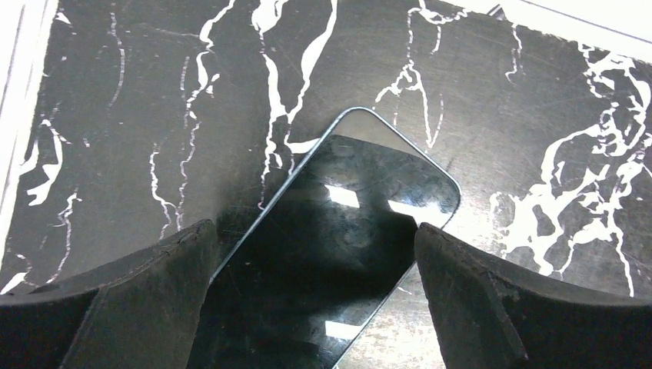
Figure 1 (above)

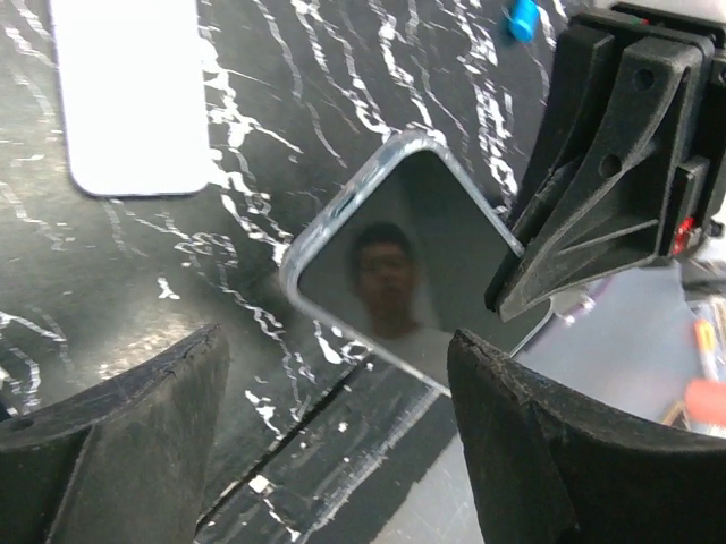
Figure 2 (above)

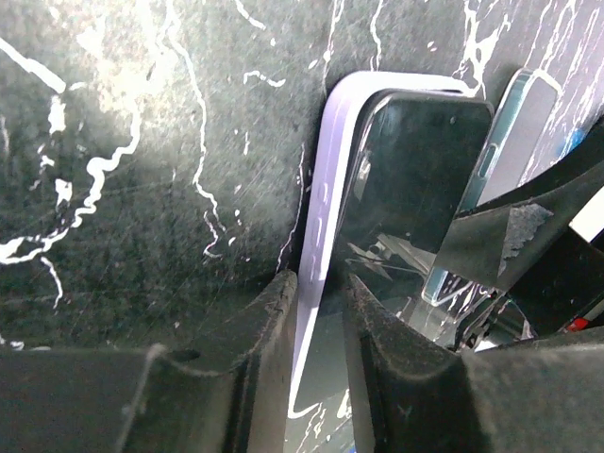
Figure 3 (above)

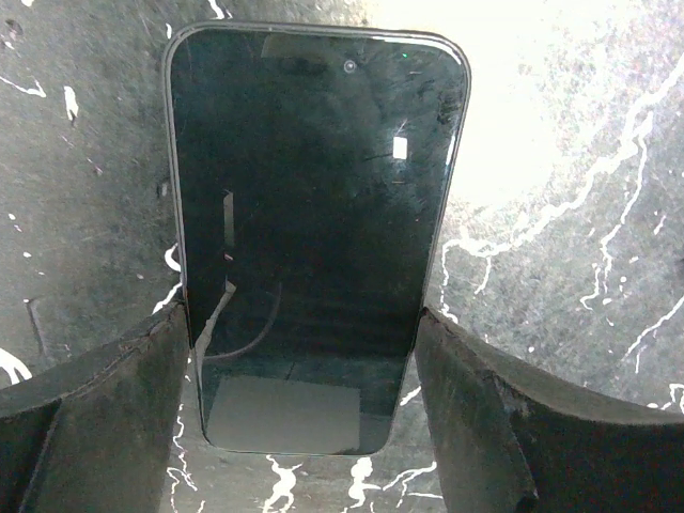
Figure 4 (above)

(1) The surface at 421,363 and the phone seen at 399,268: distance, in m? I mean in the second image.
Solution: about 0.061 m
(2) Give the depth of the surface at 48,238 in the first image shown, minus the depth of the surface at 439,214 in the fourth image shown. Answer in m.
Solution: 0.030 m
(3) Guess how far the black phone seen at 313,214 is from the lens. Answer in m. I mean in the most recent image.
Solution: about 0.121 m
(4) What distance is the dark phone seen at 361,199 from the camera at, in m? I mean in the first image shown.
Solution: about 0.157 m
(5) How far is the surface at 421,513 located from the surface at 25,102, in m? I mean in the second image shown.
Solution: about 0.414 m
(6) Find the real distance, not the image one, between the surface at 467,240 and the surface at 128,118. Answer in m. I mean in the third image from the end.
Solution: about 0.213 m
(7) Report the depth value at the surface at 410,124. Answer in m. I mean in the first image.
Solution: about 0.156 m
